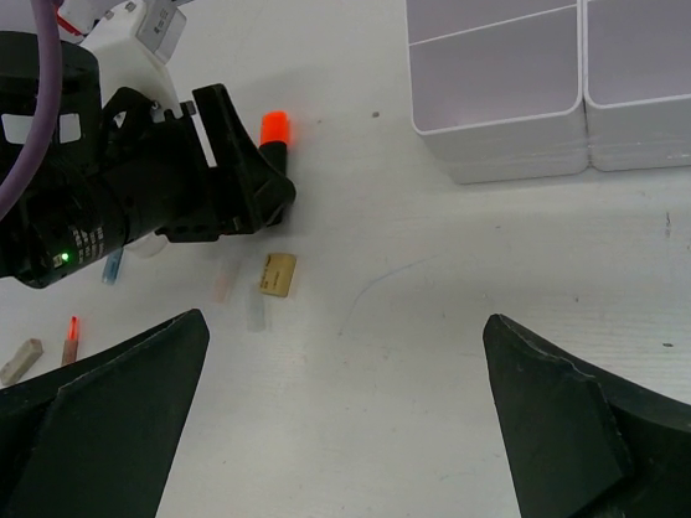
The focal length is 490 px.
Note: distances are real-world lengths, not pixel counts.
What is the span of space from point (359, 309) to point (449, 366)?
0.08 metres

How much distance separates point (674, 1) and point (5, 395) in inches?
11.62

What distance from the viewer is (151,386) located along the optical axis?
11.5 cm

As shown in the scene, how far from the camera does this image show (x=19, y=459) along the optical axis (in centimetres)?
7.1

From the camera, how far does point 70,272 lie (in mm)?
266

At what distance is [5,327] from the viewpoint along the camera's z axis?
572 millimetres

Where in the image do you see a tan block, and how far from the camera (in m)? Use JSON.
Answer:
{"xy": [278, 274], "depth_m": 0.382}

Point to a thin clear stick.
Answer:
(256, 317)

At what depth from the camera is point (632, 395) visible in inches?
3.30

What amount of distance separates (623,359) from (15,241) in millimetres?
323

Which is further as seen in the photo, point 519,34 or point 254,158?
point 254,158

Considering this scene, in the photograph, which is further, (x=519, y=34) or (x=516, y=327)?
(x=519, y=34)

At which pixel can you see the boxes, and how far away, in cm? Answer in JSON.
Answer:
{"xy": [551, 77], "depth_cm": 28.6}

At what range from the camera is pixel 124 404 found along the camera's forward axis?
10.2 cm

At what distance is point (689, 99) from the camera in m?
0.22

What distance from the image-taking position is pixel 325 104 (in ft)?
1.42

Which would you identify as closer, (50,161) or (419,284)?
(50,161)

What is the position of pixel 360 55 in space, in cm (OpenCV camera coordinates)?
(1.4, -18.1, 43.3)

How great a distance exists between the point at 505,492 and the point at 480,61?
250 millimetres

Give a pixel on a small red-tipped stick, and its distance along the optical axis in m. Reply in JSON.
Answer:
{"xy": [72, 336], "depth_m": 0.497}

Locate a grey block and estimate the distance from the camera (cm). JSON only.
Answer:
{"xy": [19, 359], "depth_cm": 52.2}

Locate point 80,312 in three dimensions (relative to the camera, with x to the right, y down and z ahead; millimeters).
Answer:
(-276, 56, 512)
